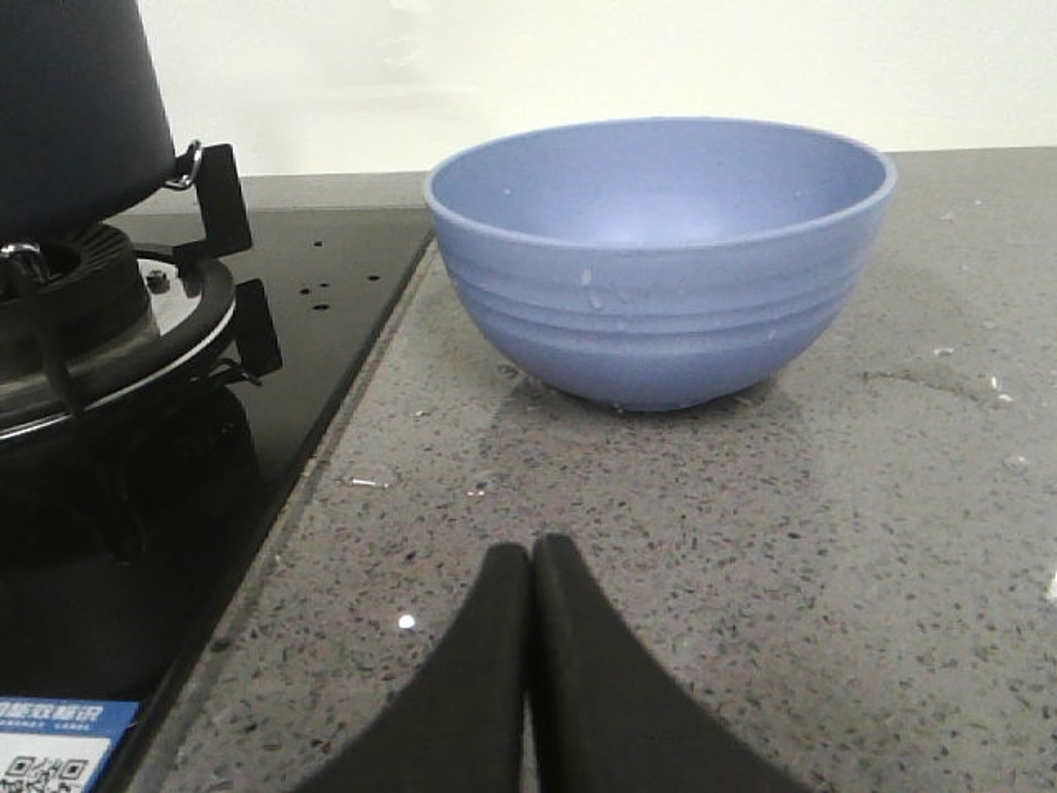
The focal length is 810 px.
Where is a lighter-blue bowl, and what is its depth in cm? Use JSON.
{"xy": [663, 256], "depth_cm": 20.1}
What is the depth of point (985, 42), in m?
0.520
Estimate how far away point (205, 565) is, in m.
0.211
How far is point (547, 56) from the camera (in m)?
0.528
